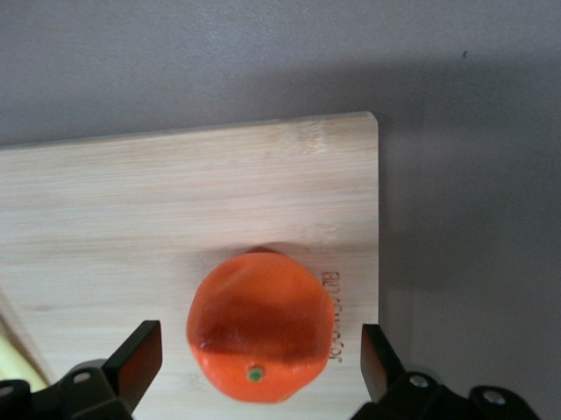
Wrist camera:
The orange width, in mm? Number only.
70

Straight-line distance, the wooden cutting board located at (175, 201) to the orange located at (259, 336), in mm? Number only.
88

